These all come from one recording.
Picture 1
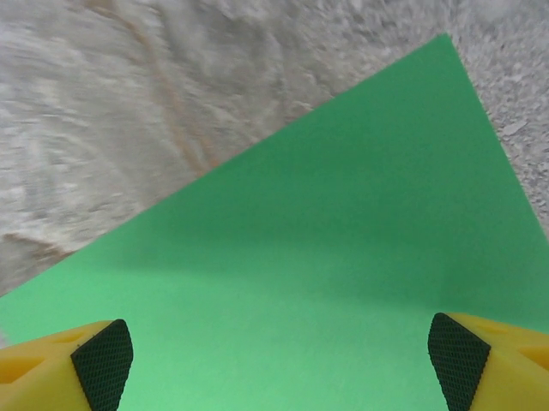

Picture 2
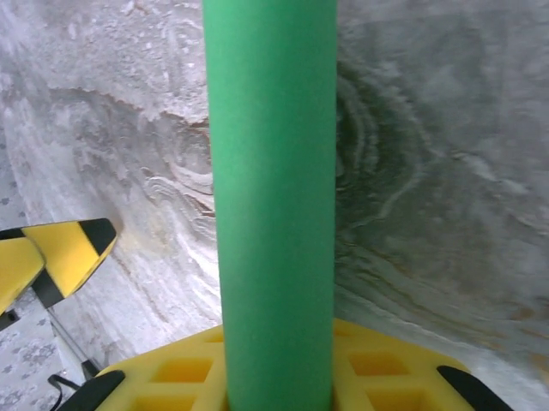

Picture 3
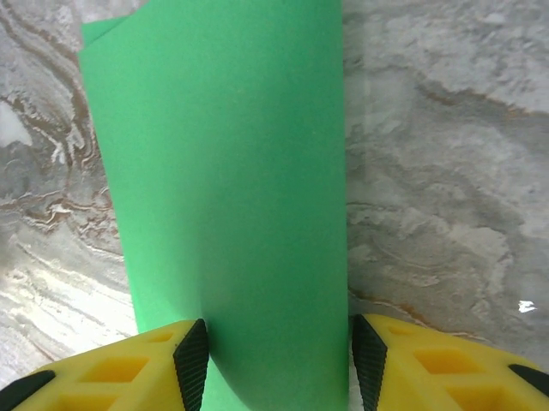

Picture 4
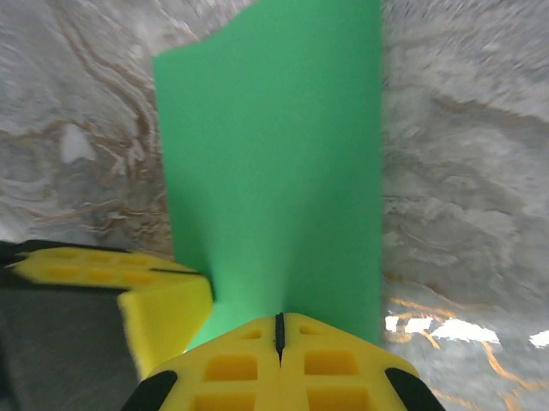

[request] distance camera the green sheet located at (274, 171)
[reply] ~11.7 cm
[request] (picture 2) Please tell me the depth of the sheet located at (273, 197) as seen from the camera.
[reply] ~4.8 cm
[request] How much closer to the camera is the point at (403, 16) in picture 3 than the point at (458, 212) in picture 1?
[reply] 2.7 cm
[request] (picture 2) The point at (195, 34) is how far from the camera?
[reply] ~13.6 cm
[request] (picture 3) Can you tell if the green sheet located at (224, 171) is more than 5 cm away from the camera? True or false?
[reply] true
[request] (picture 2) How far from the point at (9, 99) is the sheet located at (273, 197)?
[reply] ~48.1 cm
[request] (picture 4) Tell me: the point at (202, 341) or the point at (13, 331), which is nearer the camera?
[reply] the point at (13, 331)
